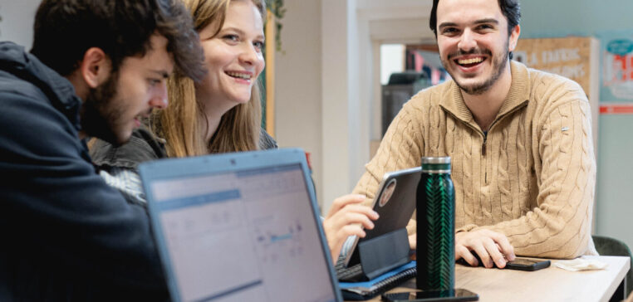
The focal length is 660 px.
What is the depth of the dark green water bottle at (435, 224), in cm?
132.1
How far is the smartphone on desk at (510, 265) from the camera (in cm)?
161.2
